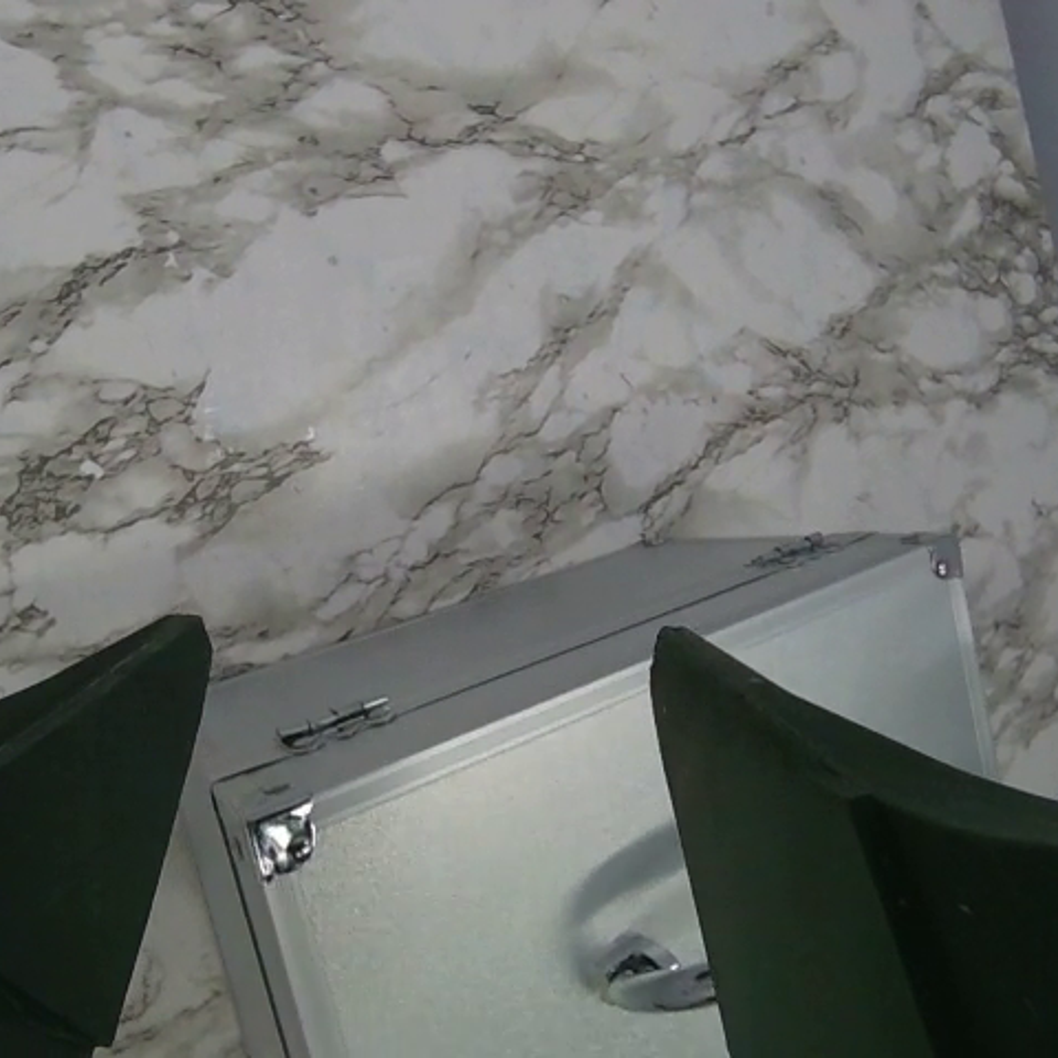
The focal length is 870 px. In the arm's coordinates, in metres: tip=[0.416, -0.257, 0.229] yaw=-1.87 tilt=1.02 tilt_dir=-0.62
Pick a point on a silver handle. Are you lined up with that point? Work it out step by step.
Silver handle: at (644, 979)
Going straight down, the gripper lands at: (196, 623)
Gap right in the image ≈ 0.083 m
Gap up in the image ≈ -0.089 m
Image right, in the arm's axes = (cos(yaw), sin(yaw)) = (cos(-1.87), sin(-1.87)) = (-0.295, -0.956)
Image up, in the arm's axes = (-sin(yaw), cos(yaw)) = (0.956, -0.295)
Move = gap right × image right + gap up × image up = 0.083 × (-0.295, -0.956) + (-0.089) × (0.956, -0.295) = (-0.110, -0.053) m
Goal = tip + move = (0.416, -0.257) + (-0.110, -0.053) = (0.306, -0.310) m
Length of the move = √((-0.110)² + (-0.053)²) = 0.122 m
Lined up (within 0.02 m)? 0.122 ≥ 0.02, so no
